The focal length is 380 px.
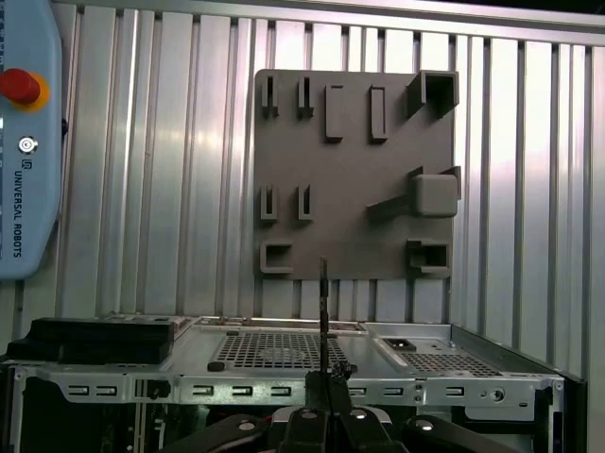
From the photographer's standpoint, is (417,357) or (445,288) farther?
(445,288)

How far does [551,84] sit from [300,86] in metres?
0.29

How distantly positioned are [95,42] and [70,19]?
1.32 inches

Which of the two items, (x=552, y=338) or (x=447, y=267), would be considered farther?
(x=552, y=338)

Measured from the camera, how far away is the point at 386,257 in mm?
388

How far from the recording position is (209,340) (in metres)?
0.29

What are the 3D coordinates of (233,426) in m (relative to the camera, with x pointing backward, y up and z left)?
(-0.105, -0.056, 0.020)

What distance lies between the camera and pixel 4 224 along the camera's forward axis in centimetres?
33.5

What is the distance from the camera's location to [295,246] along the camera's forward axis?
0.38m

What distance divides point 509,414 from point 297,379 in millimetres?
132

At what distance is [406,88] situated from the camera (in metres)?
0.40

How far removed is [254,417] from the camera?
0.364ft

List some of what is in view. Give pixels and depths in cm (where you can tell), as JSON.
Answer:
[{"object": "ram", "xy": [324, 301]}, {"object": "pendant", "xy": [25, 141], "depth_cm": 33.8}, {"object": "tray", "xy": [350, 171], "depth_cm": 38.7}, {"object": "slatted table", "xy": [142, 189], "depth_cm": 37.7}]

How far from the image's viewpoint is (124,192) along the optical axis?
376 mm

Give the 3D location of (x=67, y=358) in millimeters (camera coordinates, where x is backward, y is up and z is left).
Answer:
(-221, -76, 141)

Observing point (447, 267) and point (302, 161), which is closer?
point (447, 267)

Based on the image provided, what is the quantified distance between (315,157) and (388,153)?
7.8 cm

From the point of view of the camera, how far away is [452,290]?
396 millimetres
